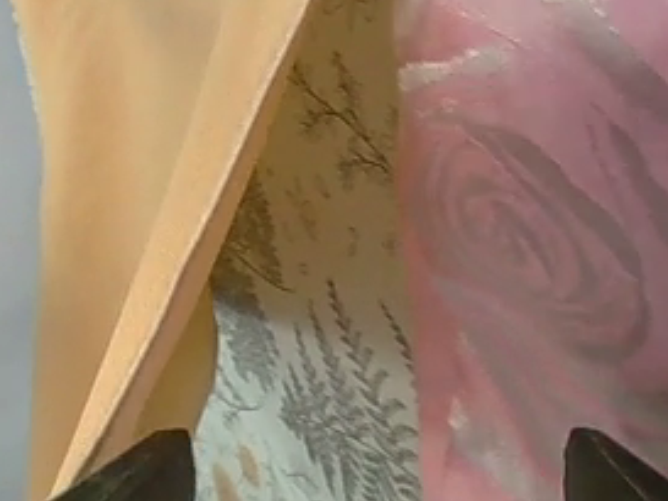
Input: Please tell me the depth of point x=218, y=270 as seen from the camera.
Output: 359 mm
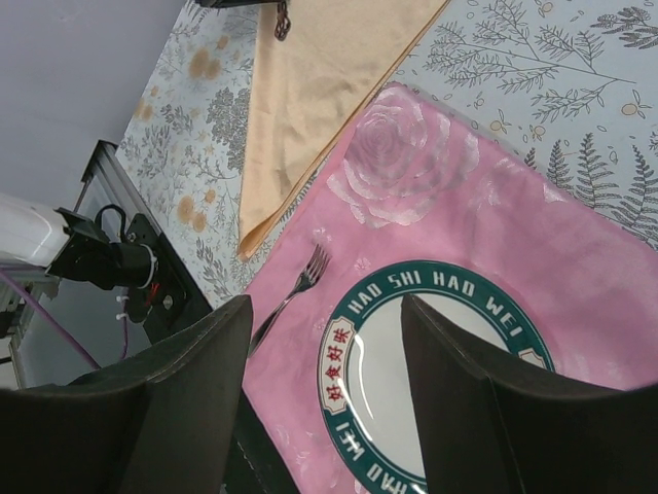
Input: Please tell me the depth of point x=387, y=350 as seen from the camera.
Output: 352 mm
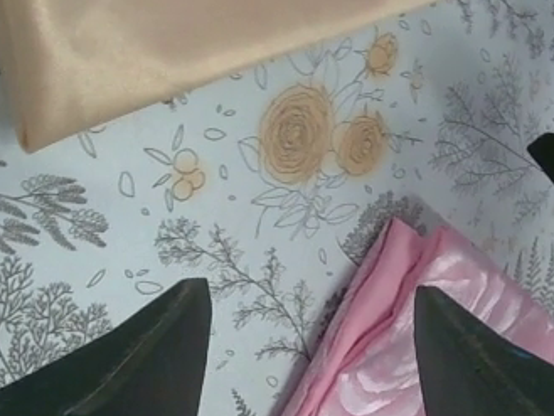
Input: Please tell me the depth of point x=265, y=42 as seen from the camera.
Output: 218 mm
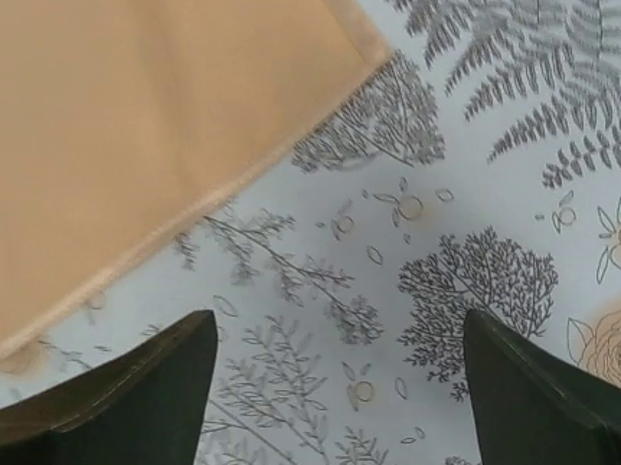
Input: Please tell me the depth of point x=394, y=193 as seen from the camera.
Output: 217 mm
